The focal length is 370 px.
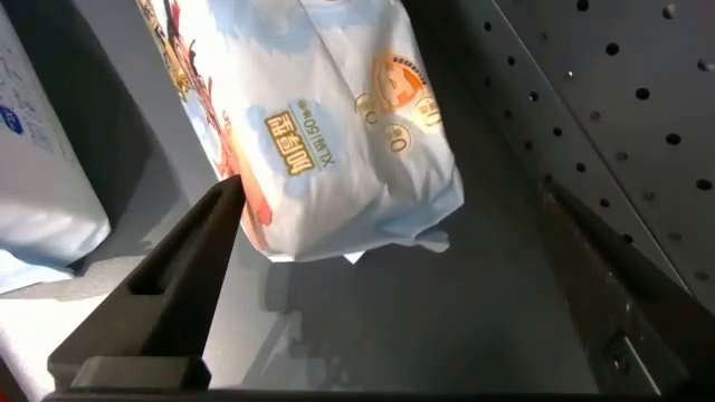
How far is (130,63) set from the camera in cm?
18.0

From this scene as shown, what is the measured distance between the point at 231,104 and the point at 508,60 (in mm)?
165

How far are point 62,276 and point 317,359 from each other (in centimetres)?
12.2

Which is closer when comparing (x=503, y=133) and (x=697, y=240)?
(x=697, y=240)

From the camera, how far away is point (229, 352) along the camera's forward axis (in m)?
0.175

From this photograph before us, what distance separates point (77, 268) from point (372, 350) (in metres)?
0.145

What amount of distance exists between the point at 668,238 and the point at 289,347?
198 millimetres

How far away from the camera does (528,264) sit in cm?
22.4

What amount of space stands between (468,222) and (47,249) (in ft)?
0.666

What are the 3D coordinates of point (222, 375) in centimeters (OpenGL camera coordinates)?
(-6.2, -8.2, -17.2)

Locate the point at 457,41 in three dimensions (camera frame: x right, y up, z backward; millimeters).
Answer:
(63, 97, -221)

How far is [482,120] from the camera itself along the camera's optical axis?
0.230m

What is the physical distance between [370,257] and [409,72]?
0.364ft

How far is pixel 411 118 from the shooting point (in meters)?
0.114

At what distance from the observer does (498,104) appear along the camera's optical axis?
22.0 centimetres

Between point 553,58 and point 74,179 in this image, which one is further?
point 553,58

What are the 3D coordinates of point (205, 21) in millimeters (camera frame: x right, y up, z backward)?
(-44, 53, -107)

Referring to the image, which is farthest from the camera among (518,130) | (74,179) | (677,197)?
(518,130)

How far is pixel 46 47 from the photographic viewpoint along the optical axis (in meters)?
0.176

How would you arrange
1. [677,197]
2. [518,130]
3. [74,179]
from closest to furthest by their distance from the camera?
[74,179] → [677,197] → [518,130]

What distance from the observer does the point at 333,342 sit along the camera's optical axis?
0.187 metres

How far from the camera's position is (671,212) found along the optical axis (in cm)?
17.6

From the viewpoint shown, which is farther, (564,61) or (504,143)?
(504,143)
